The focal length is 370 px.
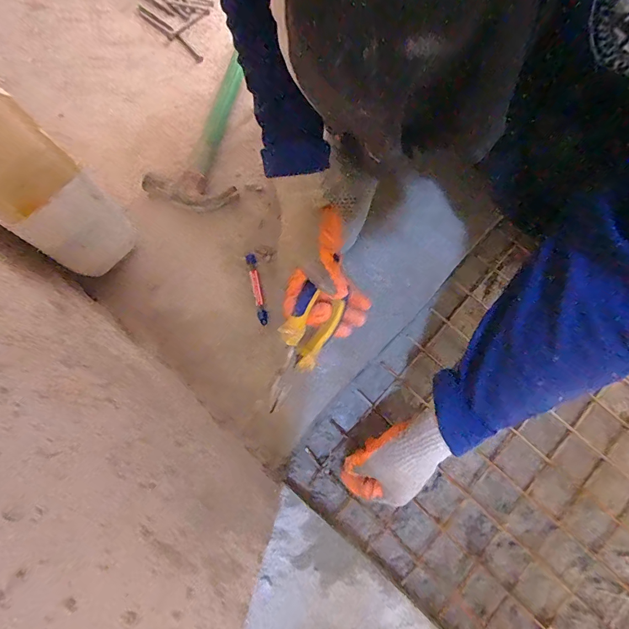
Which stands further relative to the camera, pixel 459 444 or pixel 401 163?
pixel 401 163

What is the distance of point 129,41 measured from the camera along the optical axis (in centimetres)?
60.0

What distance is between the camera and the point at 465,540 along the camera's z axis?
48.6 centimetres

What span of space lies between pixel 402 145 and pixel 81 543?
0.517 metres

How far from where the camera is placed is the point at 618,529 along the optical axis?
1.590ft

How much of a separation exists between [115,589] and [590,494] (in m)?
0.583

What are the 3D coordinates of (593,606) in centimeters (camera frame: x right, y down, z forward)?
(34.9, 36.5, 46.4)

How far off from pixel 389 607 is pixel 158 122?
0.744m

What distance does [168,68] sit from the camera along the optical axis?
1.964 feet

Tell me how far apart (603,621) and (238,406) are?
0.526 m

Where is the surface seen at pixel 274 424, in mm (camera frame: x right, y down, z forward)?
(-53, 145, 490)

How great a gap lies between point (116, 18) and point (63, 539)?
76.6 centimetres

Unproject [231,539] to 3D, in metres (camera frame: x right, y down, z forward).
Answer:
(-0.059, 0.159, 0.263)

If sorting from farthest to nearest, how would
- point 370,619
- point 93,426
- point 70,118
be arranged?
point 70,118, point 370,619, point 93,426

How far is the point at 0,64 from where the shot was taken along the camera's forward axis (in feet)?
1.914

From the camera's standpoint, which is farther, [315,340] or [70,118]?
[70,118]

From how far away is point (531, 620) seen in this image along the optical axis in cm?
46.0

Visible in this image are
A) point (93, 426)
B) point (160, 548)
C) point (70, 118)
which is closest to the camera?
point (160, 548)

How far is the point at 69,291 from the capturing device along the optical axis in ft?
1.414

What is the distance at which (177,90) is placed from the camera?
1.941 feet

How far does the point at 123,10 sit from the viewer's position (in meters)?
0.613

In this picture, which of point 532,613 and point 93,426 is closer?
point 93,426

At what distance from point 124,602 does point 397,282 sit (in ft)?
1.492
